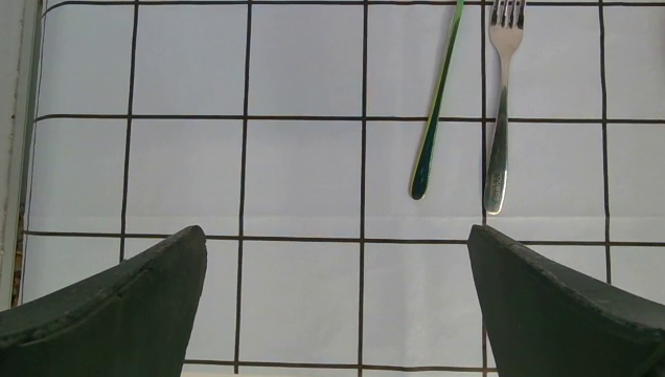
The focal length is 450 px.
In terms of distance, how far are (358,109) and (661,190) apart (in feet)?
0.697

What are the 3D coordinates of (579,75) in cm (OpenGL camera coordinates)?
(17.1, 7.8, -30.4)

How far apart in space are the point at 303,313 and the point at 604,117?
0.245 m

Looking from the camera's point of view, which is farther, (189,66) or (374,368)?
(189,66)

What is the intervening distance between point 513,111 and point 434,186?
0.076 metres

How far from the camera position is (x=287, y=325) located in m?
0.304

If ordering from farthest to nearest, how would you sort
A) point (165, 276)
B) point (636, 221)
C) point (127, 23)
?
1. point (127, 23)
2. point (636, 221)
3. point (165, 276)

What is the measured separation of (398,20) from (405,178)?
0.112 m

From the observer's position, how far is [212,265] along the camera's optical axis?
0.309 metres

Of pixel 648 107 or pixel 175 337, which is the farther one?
pixel 648 107

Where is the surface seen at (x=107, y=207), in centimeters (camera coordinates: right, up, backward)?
(-15.7, -1.3, -31.5)

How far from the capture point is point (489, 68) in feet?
1.009

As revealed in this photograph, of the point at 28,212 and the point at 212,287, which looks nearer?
the point at 212,287

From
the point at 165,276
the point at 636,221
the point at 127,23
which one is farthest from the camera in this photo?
the point at 127,23

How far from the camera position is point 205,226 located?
311 millimetres

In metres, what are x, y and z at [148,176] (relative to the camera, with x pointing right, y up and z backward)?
(-0.128, 0.008, -0.315)

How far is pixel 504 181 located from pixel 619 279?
9.9 centimetres

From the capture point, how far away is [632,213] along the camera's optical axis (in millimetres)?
296

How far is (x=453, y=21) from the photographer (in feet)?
1.018

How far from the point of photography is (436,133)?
306mm

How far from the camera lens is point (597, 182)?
0.299 metres

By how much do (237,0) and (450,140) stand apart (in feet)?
0.592

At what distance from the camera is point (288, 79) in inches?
12.39
